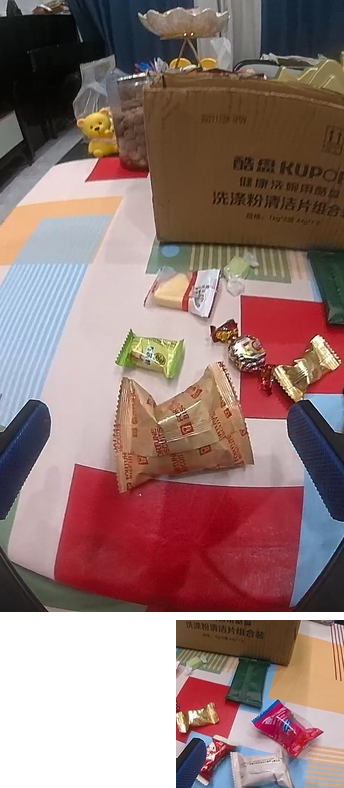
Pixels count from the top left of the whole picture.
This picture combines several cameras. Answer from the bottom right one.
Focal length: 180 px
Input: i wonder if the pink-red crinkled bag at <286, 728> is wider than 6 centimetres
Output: No
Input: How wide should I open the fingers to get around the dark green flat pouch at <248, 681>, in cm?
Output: 4.9 centimetres
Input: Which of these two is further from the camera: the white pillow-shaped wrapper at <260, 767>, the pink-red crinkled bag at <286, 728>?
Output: The pink-red crinkled bag
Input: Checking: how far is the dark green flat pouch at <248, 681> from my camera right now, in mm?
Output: 267 millimetres
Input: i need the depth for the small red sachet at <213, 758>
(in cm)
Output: 17.5 centimetres
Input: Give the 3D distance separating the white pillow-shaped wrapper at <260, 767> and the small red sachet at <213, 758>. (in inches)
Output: 2.0 inches
